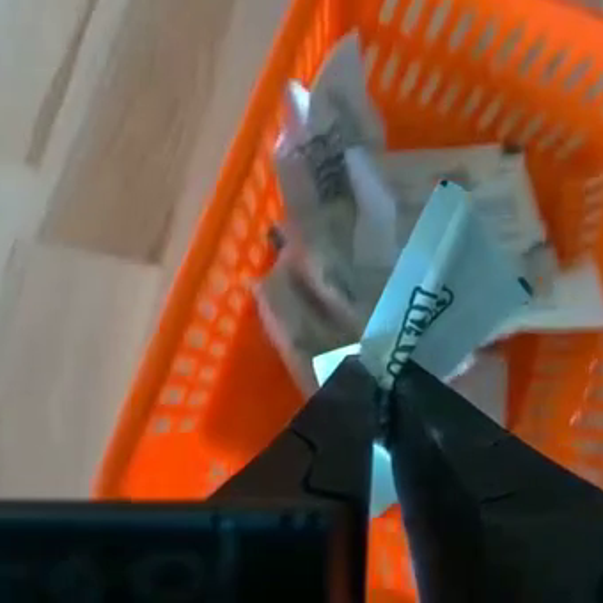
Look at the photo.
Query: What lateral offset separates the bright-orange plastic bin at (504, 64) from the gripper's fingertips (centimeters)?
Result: 3.9 cm right
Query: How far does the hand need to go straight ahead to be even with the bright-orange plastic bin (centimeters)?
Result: 8.1 cm
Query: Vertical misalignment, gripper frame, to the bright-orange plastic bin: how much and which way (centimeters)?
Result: 6.0 cm up
